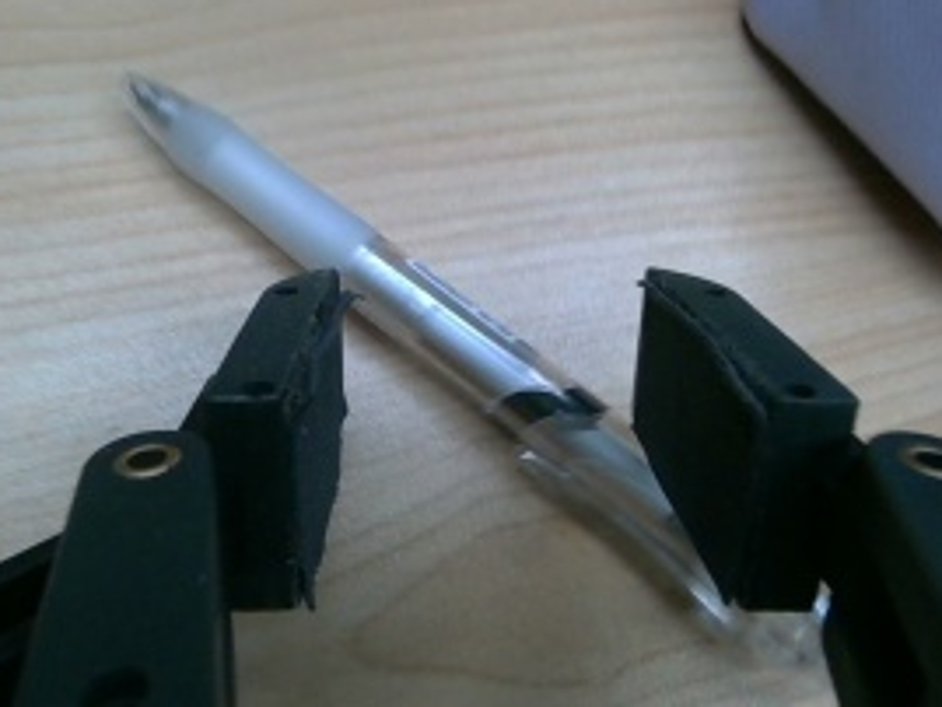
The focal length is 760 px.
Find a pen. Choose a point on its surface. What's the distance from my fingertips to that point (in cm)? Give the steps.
Where the fingertips would meet: at (481, 338), depth: about 11.4 cm
Pen: at (590, 470), depth: about 10.9 cm
Ahead = object depth - fingertip depth = 10.9 - 11.4 = -0.5 cm
Right of the fingertips: about 1.5 cm
Down from the fingertips: about 1.9 cm
Total distance = sqrt(ahead^2 + right^2 + down^2) = sqrt((-0.5)^2 + 1.5^2 + 1.9^2) = 2.5 cm
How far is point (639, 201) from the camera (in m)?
0.145
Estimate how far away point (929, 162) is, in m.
0.137
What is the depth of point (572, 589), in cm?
10.7
